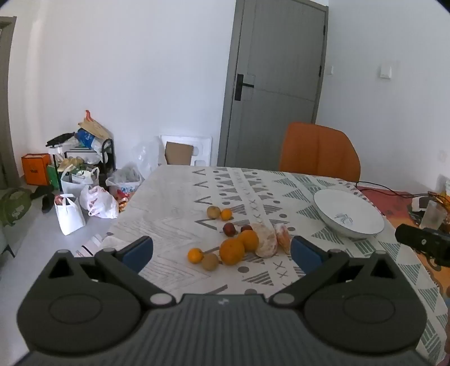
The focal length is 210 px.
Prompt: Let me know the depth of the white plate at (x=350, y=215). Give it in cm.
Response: Along the camera's viewing axis, the white plate at (x=350, y=215) is 48.8cm out.

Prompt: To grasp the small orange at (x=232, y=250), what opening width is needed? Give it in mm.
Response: For the small orange at (x=232, y=250), the width is 40mm.

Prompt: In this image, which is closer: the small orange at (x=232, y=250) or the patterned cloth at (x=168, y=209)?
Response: Of the small orange at (x=232, y=250) and the patterned cloth at (x=168, y=209), nearest the camera position is the small orange.

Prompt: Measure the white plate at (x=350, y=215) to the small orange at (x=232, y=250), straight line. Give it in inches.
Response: In the real scene, the white plate at (x=350, y=215) and the small orange at (x=232, y=250) are separated by 14.7in, point to point.

